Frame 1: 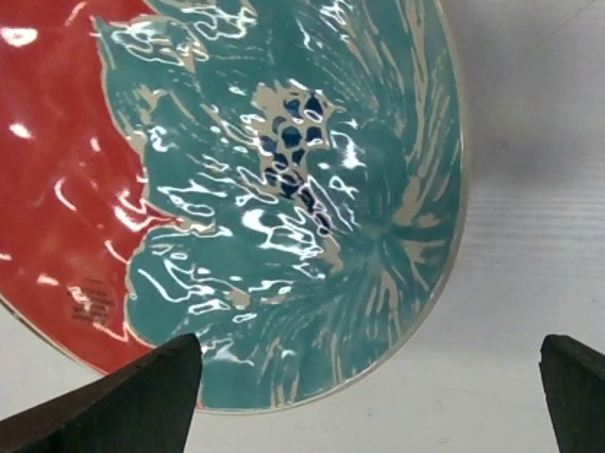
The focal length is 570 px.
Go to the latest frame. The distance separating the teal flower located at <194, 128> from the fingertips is 0.105 metres.
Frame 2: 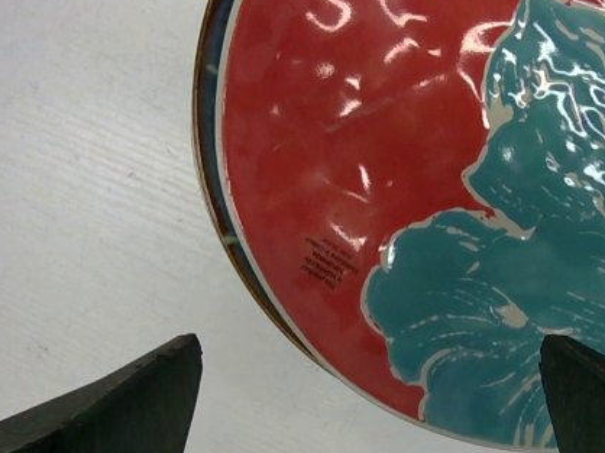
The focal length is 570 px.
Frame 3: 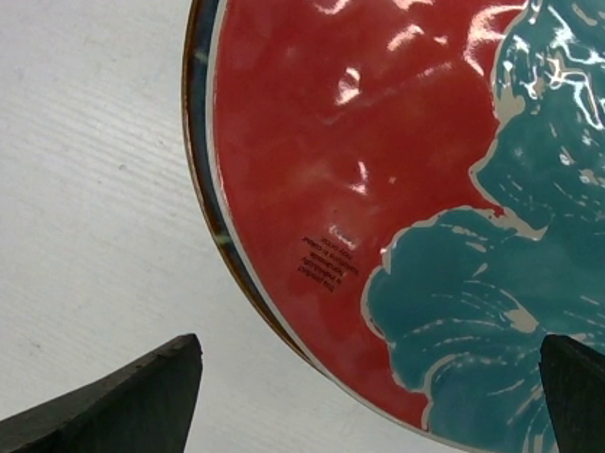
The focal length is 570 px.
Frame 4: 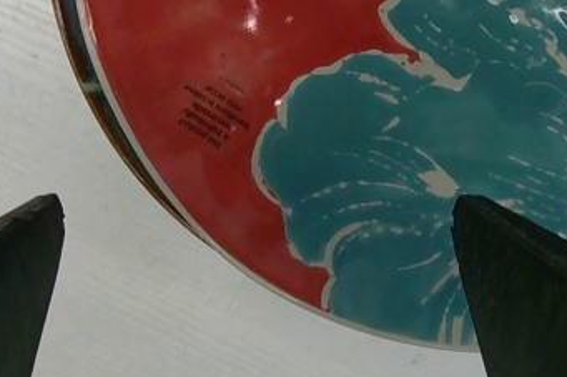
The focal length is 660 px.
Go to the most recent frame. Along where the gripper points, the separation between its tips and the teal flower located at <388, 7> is 0.057 metres.
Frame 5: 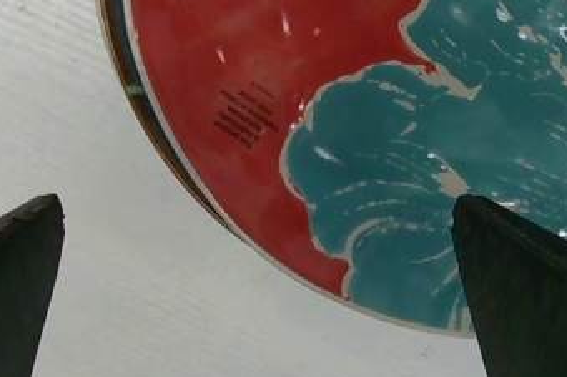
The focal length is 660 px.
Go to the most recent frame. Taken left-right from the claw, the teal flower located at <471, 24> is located 0.064 metres right.
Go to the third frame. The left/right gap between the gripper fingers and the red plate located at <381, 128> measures 0.005 metres right.
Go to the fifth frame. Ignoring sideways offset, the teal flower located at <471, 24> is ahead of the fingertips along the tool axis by 0.064 metres.
